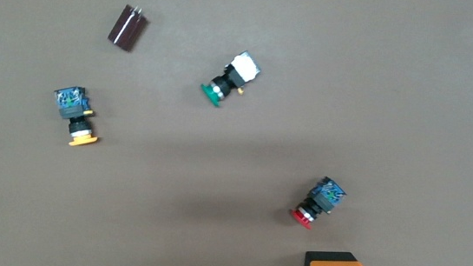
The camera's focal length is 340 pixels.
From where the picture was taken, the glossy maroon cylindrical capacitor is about 17.1 inches away.
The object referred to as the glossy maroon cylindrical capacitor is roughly 2.1 inches long.
